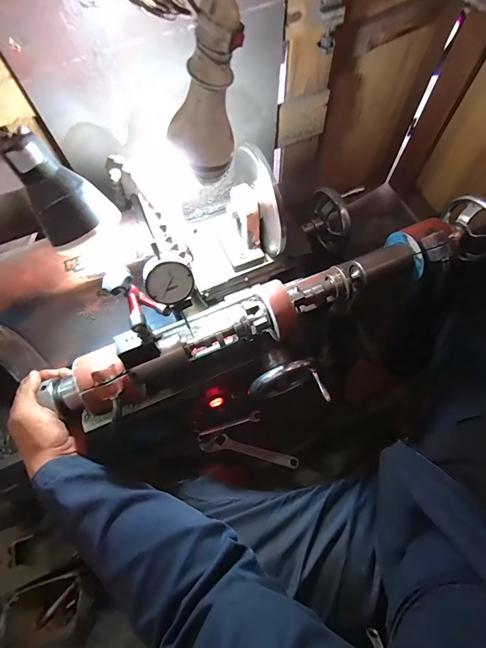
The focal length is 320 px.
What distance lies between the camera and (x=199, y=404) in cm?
70.2

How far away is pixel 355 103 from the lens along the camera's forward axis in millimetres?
1094

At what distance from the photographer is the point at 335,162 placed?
1.33m

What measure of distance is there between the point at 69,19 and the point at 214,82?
1.139 ft

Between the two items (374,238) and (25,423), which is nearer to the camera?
(25,423)

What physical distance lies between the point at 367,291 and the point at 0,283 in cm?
66.7

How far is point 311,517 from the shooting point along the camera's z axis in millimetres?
447

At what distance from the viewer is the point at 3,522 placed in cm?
86.7

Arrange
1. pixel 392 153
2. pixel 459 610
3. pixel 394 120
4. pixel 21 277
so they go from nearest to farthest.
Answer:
pixel 459 610, pixel 21 277, pixel 394 120, pixel 392 153

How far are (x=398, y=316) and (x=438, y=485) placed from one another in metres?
0.51

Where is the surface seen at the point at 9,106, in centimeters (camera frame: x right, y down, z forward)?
(-38.6, -35.9, 53.4)

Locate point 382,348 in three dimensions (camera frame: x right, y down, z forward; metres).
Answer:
(0.342, 0.060, 0.789)

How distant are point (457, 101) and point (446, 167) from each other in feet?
0.97

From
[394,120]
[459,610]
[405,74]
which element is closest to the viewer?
[459,610]

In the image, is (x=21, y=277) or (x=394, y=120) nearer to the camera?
(x=21, y=277)

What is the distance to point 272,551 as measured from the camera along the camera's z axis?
0.41 meters

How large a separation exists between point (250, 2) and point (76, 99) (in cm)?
33.8

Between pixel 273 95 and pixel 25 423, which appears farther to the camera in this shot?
pixel 273 95

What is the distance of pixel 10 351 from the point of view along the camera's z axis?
54.6 centimetres

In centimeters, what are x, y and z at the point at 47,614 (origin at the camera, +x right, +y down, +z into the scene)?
(-52.4, 78.2, 87.3)

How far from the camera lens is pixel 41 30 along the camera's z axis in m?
0.46

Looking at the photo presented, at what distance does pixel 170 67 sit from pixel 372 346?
71.5 cm

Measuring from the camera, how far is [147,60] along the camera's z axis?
1.731ft
